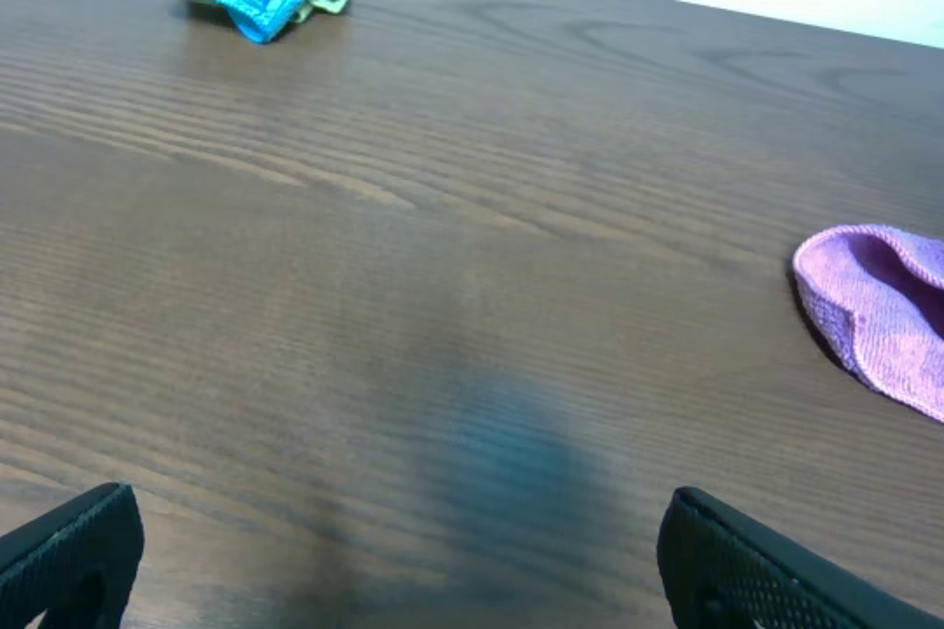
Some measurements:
Input: What left/right and up/down correction puts the blue cloth located at (261, 32) dead ahead of the jaws (cm)? Reply in plain English.
Output: Needs 9.0cm left and 7.7cm up to point at the blue cloth located at (261, 32).
Input: How far are you from the lilac cloth located at (871, 268)? Measure from the fingertips. (Unit: cm) Tell me briefly.
Output: 34.0cm.
Input: Say the depth of the blue cloth located at (261, 32). (Unit: cm) Answer in a sentence.
Output: It's 37.7cm away.
